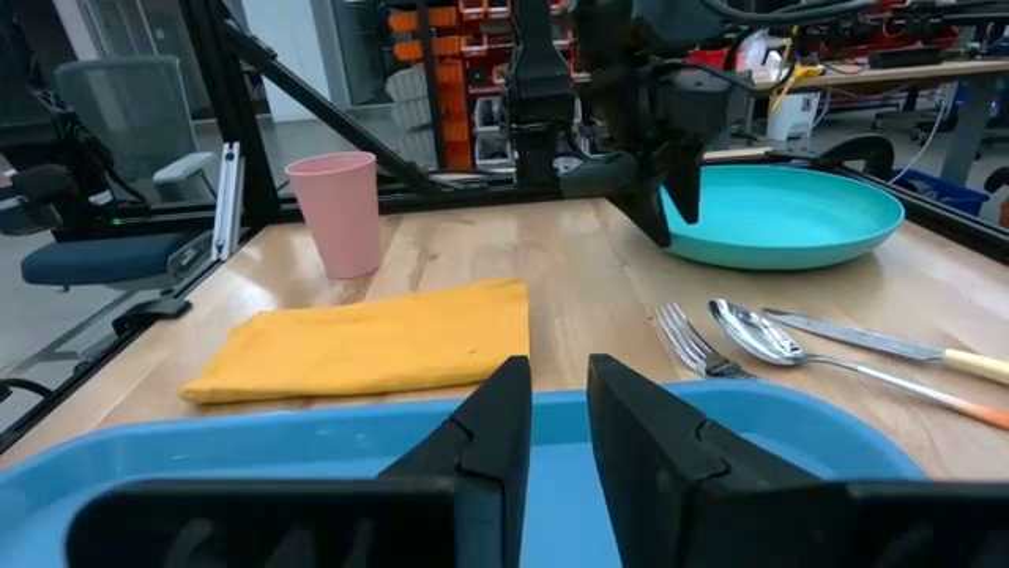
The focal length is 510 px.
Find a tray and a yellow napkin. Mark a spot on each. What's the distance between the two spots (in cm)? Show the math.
Tray: pixel (338, 442), depth ≈ 28.0 cm
Yellow napkin: pixel (426, 340), depth ≈ 37.2 cm
Offset in the image plane ≈ 5.8 cm
Depth offset = 37.2 − 28.0 = 9.2 cm
Distance = √(offset in the image plane² + depth offset²) = √(5.8² + 9.2²) = 10.9 cm
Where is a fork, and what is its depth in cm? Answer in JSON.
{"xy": [710, 363], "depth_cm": 32.7}
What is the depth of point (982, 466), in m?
0.244
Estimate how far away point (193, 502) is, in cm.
3.5
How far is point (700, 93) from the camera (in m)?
0.362
